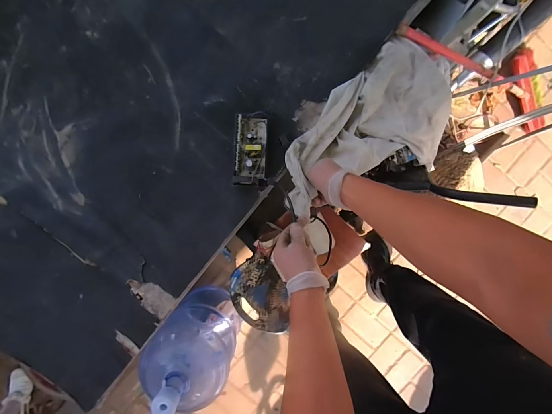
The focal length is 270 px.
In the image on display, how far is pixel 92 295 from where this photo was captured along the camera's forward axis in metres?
0.627

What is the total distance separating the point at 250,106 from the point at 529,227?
1198 mm

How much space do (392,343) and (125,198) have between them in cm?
110.3

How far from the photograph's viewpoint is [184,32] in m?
0.609

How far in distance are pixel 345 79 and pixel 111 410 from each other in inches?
59.50

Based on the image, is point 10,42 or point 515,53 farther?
point 515,53

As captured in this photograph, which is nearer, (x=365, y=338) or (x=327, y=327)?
(x=327, y=327)

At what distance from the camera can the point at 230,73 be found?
2.008 ft

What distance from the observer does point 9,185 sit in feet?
1.995

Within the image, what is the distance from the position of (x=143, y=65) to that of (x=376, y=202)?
0.587m

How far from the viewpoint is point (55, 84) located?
1.953ft

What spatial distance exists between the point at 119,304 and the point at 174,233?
20.9 centimetres

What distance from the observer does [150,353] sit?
765 mm

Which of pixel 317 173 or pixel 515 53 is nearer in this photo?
pixel 317 173

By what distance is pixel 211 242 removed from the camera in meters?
0.603

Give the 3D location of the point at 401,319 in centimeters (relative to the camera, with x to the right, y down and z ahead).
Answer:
(36.3, 32.6, 78.5)

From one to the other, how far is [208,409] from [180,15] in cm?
138.8

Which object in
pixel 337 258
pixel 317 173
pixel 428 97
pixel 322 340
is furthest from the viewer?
pixel 337 258

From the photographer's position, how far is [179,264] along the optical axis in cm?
59.5

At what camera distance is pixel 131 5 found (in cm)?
60.5

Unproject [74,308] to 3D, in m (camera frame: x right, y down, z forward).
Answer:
(-0.470, 0.237, 0.634)

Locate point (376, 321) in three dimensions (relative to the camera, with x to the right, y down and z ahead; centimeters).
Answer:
(40.7, 46.2, 109.6)

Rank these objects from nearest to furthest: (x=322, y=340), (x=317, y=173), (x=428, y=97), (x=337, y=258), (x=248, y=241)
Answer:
(x=322, y=340) < (x=317, y=173) < (x=428, y=97) < (x=337, y=258) < (x=248, y=241)
